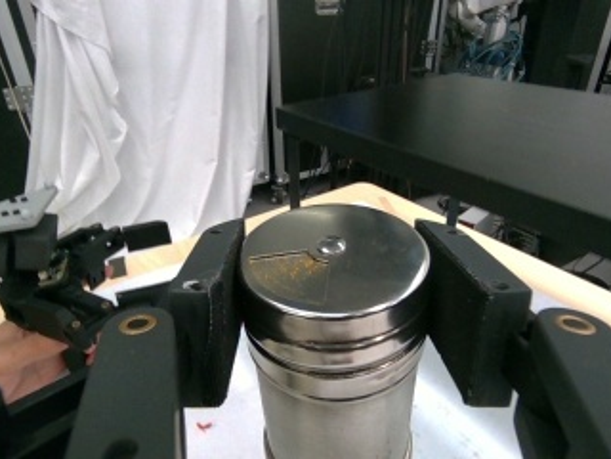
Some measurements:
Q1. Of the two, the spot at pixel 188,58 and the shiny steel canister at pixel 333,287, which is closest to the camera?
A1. The shiny steel canister at pixel 333,287.

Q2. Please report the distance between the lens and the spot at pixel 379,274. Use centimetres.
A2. Approx. 7.3 centimetres.

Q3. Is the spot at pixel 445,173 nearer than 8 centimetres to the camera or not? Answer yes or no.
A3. No.

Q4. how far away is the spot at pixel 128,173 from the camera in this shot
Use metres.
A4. Approx. 1.645 metres.

